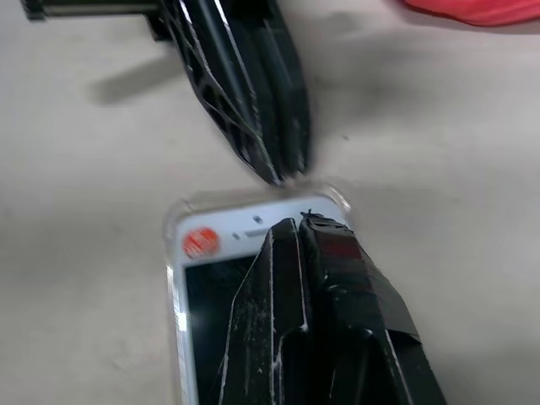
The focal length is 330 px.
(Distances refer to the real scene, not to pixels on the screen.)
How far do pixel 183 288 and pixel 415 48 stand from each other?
133mm

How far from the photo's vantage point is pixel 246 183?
113mm

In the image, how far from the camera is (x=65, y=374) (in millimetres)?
89

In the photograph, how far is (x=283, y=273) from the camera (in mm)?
65

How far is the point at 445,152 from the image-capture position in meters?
0.12

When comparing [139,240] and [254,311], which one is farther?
[139,240]

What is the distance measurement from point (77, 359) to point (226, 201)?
2.43 inches

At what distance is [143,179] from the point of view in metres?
0.11

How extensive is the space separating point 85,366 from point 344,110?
118mm

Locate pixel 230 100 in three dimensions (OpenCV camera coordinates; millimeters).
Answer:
(-10, -29, 95)

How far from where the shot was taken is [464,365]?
0.09m

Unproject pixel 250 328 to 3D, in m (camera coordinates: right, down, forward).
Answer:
(-0.003, 0.023, 0.060)

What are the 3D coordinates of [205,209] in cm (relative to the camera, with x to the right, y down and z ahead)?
(-2.0, 0.2, 10.9)

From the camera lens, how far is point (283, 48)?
0.343 feet

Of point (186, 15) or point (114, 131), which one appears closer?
point (186, 15)

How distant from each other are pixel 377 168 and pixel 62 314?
110 mm

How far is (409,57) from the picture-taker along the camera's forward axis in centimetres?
13.7

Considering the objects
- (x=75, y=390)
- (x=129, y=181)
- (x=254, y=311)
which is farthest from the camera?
(x=129, y=181)

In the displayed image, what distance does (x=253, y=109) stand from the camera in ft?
0.32

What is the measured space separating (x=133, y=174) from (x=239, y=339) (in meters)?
0.07

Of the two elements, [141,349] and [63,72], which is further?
[63,72]

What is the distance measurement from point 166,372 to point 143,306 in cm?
1.9

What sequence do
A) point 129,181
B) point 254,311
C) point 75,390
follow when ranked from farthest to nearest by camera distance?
1. point 129,181
2. point 75,390
3. point 254,311
